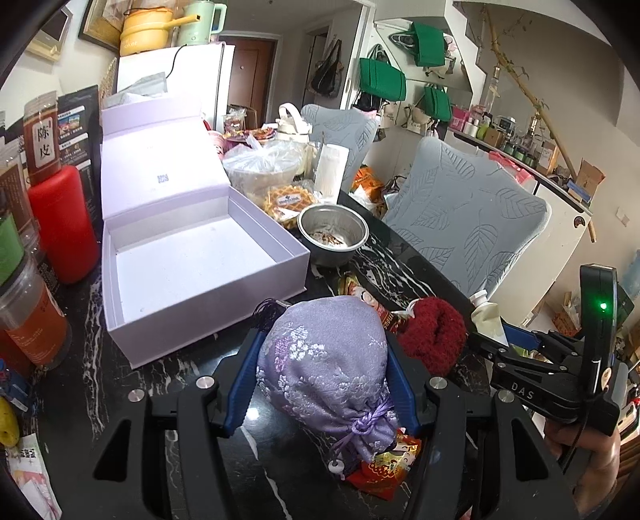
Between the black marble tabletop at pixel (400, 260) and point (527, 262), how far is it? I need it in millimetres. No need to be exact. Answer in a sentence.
The distance of point (527, 262) from the black marble tabletop at pixel (400, 260) is about 1340 millimeters.
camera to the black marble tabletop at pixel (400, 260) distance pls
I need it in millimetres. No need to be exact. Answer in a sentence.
The camera sees the black marble tabletop at pixel (400, 260) at a depth of 393 millimeters.
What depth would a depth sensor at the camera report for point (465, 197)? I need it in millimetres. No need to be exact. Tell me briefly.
The picture puts point (465, 197) at a depth of 550 millimeters.
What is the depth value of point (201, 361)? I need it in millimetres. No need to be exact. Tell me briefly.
The scene depth at point (201, 361) is 203 millimeters.
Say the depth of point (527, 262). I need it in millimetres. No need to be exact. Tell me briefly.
The picture puts point (527, 262) at a depth of 1098 millimeters.
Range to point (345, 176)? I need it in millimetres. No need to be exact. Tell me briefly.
The picture puts point (345, 176) at a depth of 715 millimeters.
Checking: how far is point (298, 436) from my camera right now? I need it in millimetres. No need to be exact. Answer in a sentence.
From where the picture was taken, point (298, 436) is about 168 millimeters away.
